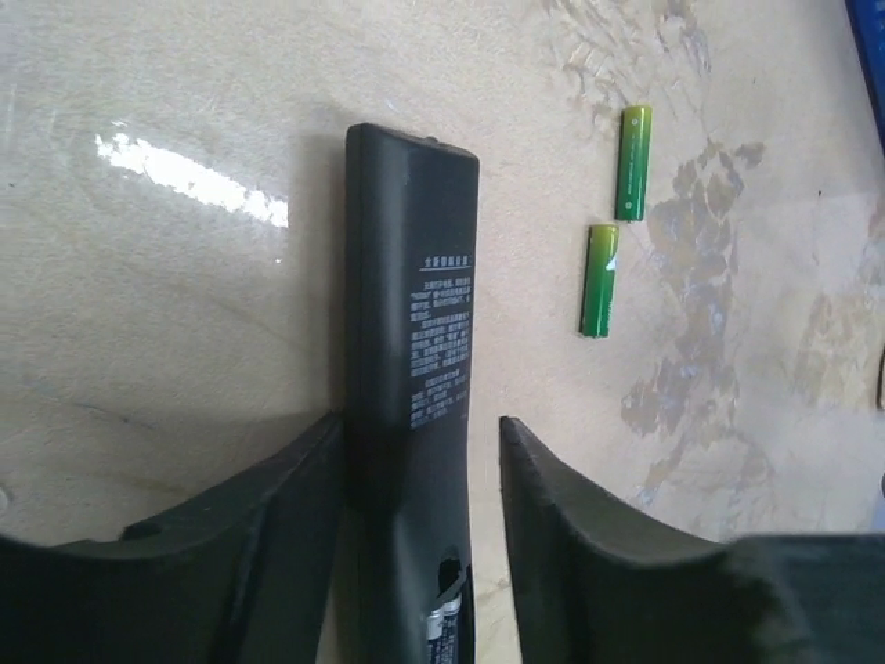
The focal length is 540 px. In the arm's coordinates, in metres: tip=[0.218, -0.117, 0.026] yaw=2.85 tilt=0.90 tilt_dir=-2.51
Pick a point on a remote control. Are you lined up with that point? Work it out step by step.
Remote control: at (411, 332)
Spot straight below the gripper: (421, 425)
Gap right in the image ≈ -0.009 m
Gap up in the image ≈ 0.027 m
Image right, in the arm's axes = (cos(yaw), sin(yaw)) = (cos(2.85), sin(2.85)) = (-0.958, 0.287)
Image up, in the arm's axes = (-sin(yaw), cos(yaw)) = (-0.287, -0.958)
Move = gap right × image right + gap up × image up = -0.009 × (-0.958, 0.287) + 0.027 × (-0.287, -0.958) = (0.001, -0.028) m
Goal = tip + move = (0.218, -0.117) + (0.001, -0.028) = (0.219, -0.145) m
Length of the move = √(0.001² + (-0.028)²) = 0.028 m
Lined up (within 0.02 m)? 0.028 ≥ 0.02, so no
